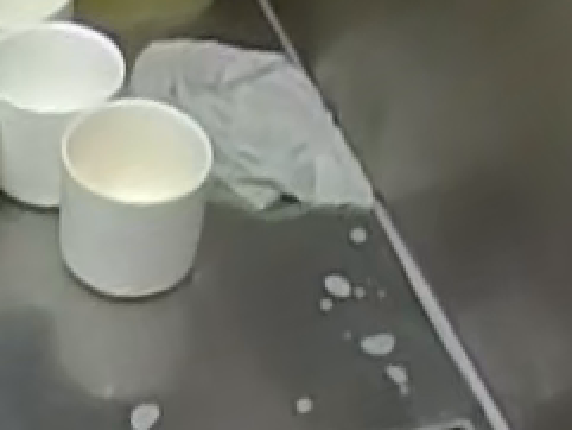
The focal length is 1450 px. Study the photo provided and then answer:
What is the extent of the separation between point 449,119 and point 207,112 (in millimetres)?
124

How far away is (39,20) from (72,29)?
0.058ft

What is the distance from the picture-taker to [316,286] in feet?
2.205

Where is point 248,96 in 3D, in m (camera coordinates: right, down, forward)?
(-0.019, -0.060, 0.737)

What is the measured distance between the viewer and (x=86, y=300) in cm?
65.8

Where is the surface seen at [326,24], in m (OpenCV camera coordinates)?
(0.021, -0.100, 0.770)

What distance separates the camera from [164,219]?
2.025ft

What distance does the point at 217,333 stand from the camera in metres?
0.677

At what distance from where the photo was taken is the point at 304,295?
0.669 m

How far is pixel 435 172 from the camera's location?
0.737m

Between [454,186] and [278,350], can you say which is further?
[454,186]

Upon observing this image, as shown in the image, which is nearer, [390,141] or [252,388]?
[252,388]

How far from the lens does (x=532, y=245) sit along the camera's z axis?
26.92 inches

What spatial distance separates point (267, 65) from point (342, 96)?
0.043m

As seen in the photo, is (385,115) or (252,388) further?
(385,115)

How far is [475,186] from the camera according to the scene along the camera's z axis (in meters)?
0.720

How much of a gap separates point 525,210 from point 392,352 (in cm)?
9.7

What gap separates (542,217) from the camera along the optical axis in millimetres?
688

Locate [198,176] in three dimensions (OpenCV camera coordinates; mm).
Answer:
(-37, -16, 611)

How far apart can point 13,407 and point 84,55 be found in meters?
0.164

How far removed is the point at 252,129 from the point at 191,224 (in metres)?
0.086
